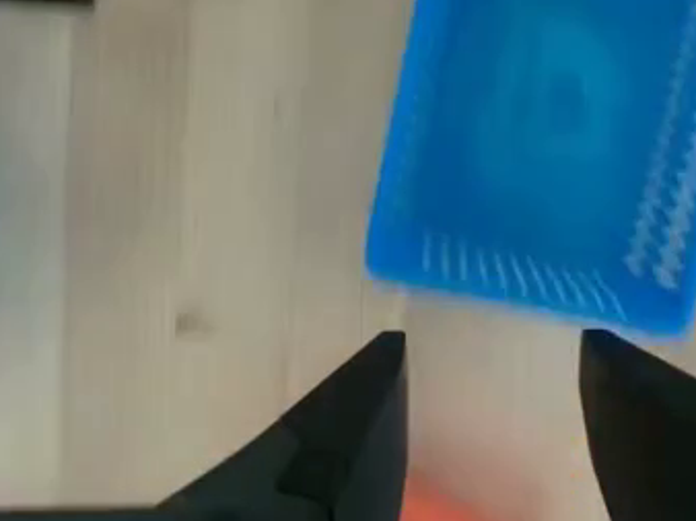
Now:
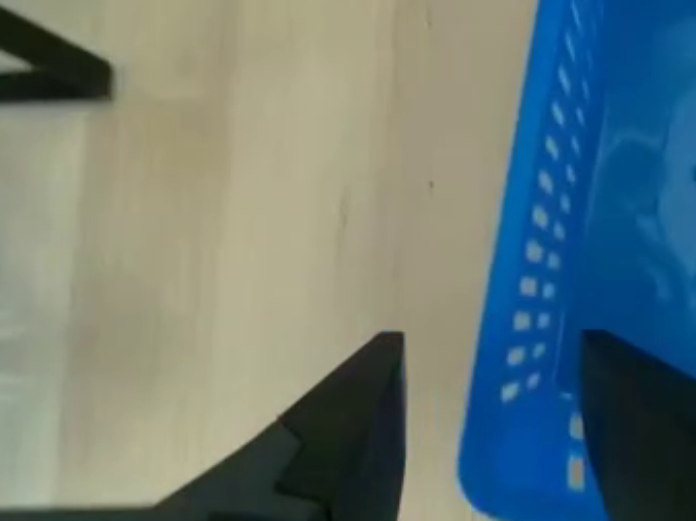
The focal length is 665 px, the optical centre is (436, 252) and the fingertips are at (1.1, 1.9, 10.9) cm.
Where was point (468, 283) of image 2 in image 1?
[365, 160]
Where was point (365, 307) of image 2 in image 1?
[296, 175]
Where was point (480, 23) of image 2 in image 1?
out of view
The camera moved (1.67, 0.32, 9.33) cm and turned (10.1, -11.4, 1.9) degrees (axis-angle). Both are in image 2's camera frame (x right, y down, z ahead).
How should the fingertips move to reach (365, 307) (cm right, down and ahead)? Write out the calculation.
Same point in image 1: (296, 175)
Lens distortion: small
With the camera's turn undone = (296, 175) rotated by (-10.1, 11.4, -1.9) degrees = (430, 296)
Shift in x = 430 - 365 = 65 px
Pixels from centre = 430 - 436 = -6 px
Depth = (focal length · move right - pixels from centre · move ahead) / shift = (665 · 1.67 - (-6) · 9.33) / 65 = (1110.55 - (-55.98)) / 65 = 1166.53 / 65 = 17.9 cm
Right of the camera = (x - centre x) · depth / focal length = (365 - 436) · 17.9 / 665 = -1.9 cm
Down from the camera = (y - centre y) · depth / focal length = (307 - 252) · 17.9 / 665 = 1.5 cm
From the fingertips = (right, down, depth) - fingertips = (-1.9, 1.5, 17.9) - (1.1, 1.9, 10.9) = (-3.0, -0.4, 7.0) cm
Would closing now pinch that exact spot? no
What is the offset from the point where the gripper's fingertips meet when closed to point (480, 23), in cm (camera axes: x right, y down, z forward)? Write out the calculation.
Same point in image 1: out of view, so can't triangulate
Depth by eye ≈ 17.9 cm
Right of the camera = (x - centre x) · depth / focal length = (480 - 436) · 17.9 / 665 = 1.2 cm
Down from the camera = (y - centre y) · depth / focal length = (23 - 252) · 17.9 / 665 = -6.2 cm
From the fingertips = (right, down, depth) - fingertips = (1.2, -6.2, 17.9) - (1.1, 1.9, 10.9) = (0.1, -8.1, 7.0) cm
Would closing now pinch that exact spot? no
